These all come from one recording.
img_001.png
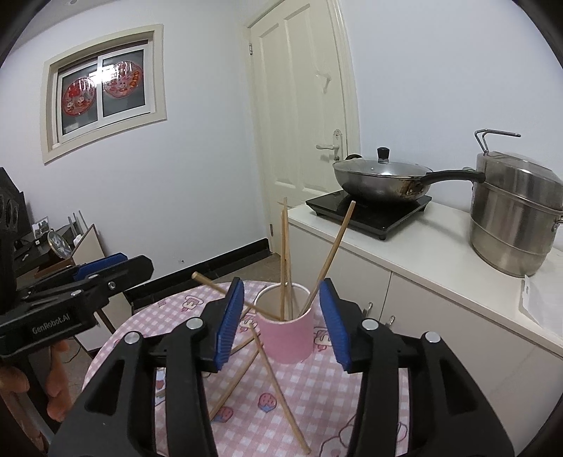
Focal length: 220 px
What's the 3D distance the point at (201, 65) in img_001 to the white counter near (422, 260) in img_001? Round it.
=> about 178 cm
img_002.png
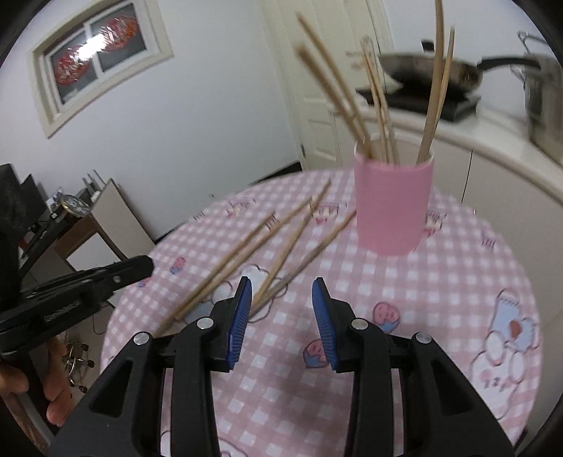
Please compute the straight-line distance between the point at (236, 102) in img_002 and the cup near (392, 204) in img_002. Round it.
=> about 151 cm
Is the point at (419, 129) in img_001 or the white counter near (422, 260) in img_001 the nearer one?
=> the white counter near (422, 260) in img_001
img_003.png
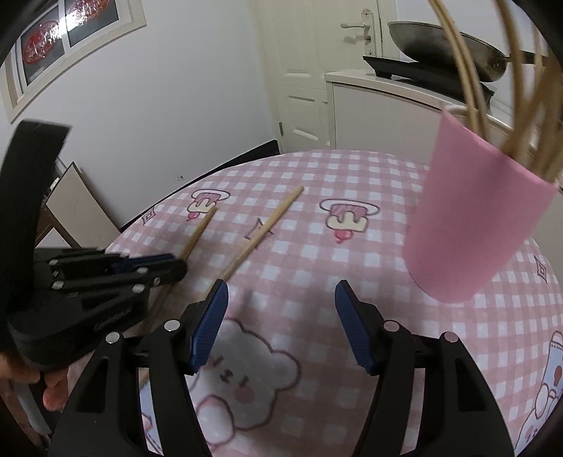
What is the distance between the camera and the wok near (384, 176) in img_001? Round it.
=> about 47 cm
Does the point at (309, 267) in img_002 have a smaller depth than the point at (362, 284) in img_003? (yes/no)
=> no
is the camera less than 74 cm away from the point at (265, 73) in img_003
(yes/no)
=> no
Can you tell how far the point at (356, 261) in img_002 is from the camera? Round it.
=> about 22 cm
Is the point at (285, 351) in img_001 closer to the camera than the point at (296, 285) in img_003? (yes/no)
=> no
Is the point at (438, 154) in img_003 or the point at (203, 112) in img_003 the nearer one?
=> the point at (438, 154) in img_003
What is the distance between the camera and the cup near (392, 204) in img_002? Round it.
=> about 17 cm
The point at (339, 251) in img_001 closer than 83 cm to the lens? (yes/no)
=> yes
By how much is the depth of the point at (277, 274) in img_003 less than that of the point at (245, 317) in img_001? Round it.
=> 24 cm
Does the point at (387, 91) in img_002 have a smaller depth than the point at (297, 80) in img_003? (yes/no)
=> yes
